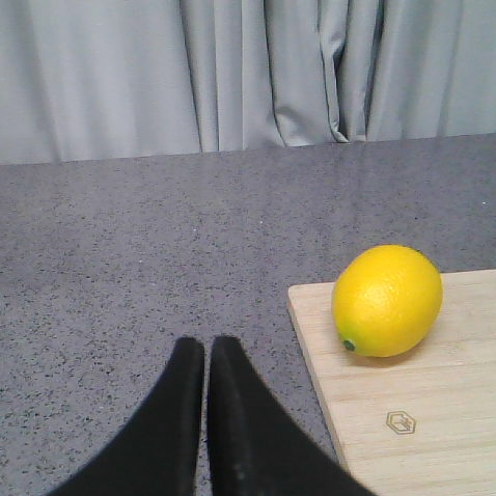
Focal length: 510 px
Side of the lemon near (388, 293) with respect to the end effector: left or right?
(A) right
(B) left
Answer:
(A) right
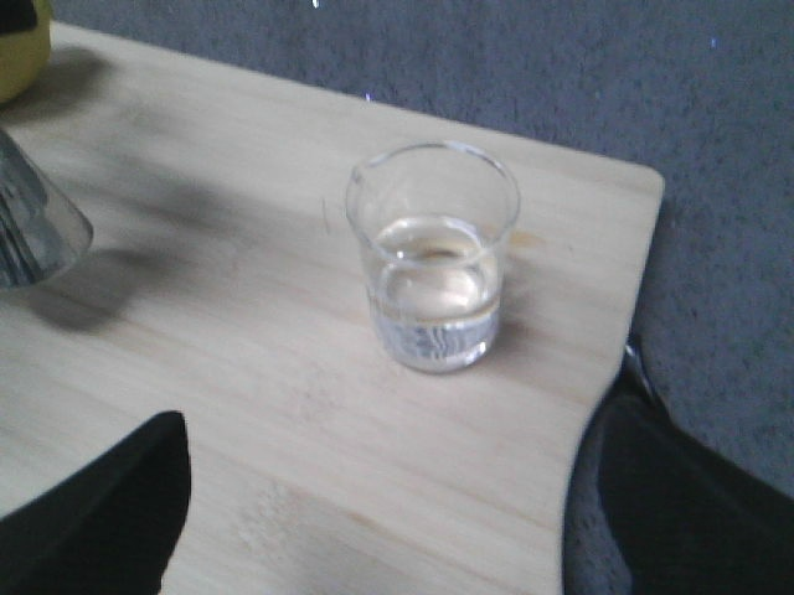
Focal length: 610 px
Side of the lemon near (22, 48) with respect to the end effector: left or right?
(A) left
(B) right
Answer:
(A) left
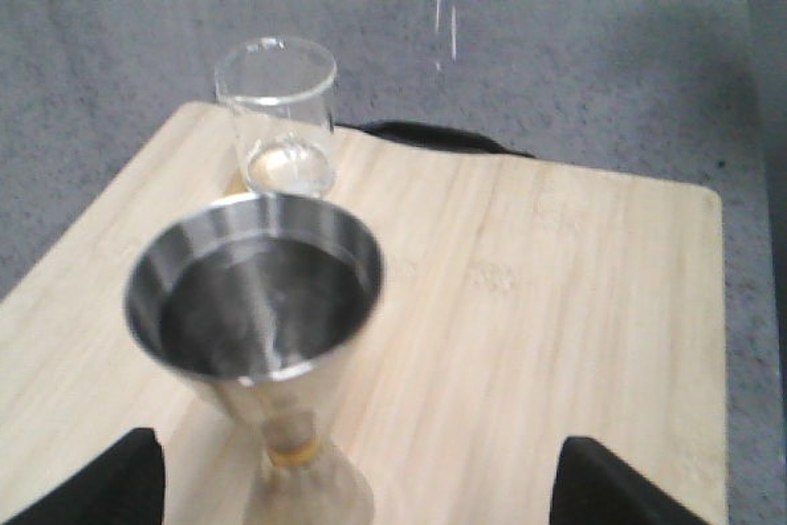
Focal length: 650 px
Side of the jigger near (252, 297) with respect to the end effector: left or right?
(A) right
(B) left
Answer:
(B) left
